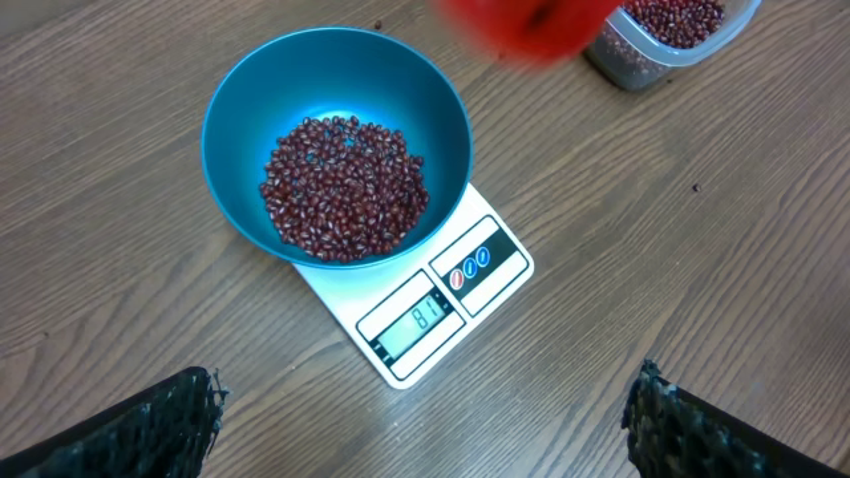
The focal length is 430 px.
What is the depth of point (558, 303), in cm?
36.5
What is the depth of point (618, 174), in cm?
40.9
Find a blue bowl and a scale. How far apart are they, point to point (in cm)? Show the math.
Blue bowl: at (335, 71), depth ≈ 31.4 cm
Scale: at (408, 304), depth ≈ 32.8 cm
Gap in the image plane ≈ 18.0 cm
Depth gap = 32.8 - 31.4 = 1.4 cm
Straight-line distance = √(gap in the image plane² + depth gap²) = √(18.0² + 1.4²) = 18.1 cm
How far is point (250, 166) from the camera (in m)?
0.304
